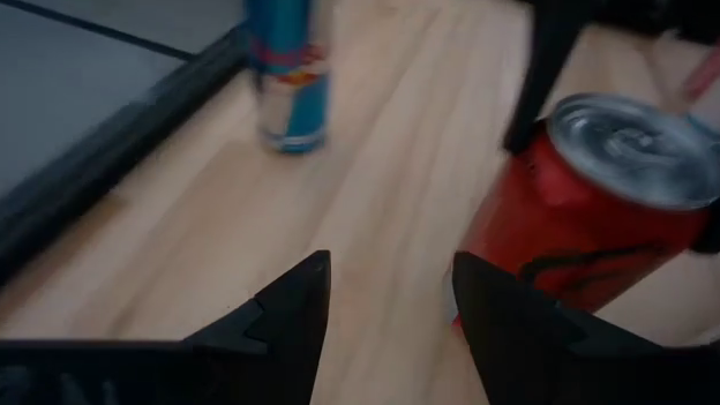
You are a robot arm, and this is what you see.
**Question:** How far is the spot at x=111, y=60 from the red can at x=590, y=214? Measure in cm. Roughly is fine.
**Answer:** 223 centimetres

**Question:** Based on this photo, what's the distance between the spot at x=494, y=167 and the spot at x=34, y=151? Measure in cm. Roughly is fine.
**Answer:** 171 centimetres

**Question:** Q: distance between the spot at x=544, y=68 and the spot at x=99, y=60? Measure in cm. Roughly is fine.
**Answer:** 222 centimetres

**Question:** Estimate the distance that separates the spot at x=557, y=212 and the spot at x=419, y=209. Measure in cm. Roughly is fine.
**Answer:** 14 centimetres

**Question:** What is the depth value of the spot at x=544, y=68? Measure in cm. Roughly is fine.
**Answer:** 13 centimetres

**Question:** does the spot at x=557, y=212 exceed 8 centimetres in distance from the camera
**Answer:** yes

